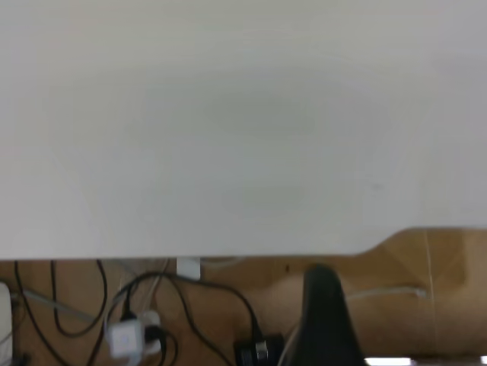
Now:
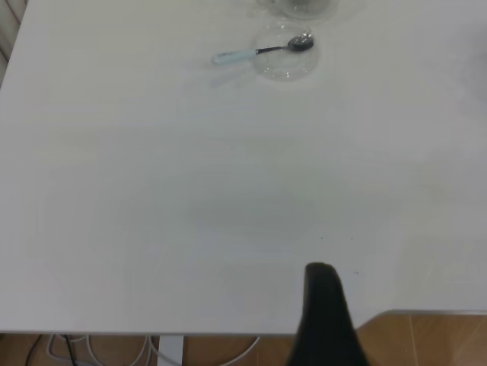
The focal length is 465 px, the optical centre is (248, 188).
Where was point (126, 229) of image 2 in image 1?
[132, 150]
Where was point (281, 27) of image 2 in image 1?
out of view
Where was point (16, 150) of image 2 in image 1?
[5, 66]
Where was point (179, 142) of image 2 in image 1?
[182, 50]
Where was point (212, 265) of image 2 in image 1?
[225, 187]
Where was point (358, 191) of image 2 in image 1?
[382, 99]
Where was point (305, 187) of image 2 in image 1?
[323, 98]
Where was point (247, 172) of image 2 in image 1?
[259, 82]
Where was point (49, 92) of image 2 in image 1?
out of view
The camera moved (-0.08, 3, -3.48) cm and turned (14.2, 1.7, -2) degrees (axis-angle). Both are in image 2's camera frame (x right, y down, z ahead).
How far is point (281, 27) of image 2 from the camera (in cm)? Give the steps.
Match in image 1: out of view, so can't triangulate
Depth by eye ≈ 60.9 cm
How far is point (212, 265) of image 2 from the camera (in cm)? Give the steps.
Match in image 1: (225, 187)
Lens distortion: small
With the camera's turn undone = (225, 187) rotated by (-14.2, -1.7, 2) degrees = (208, 304)
Disparity in y = 304 - 265 = 39 px
Pixels from centre = 304 - 188 = 116 px
Depth = (focal length * move down - pixels from centre * move ahead) / disparity = (465 * 3 - 116 * (-3.48)) / 39 = (1395 - (-403.68)) / 39 = 1798.68 / 39 = 46.1 cm
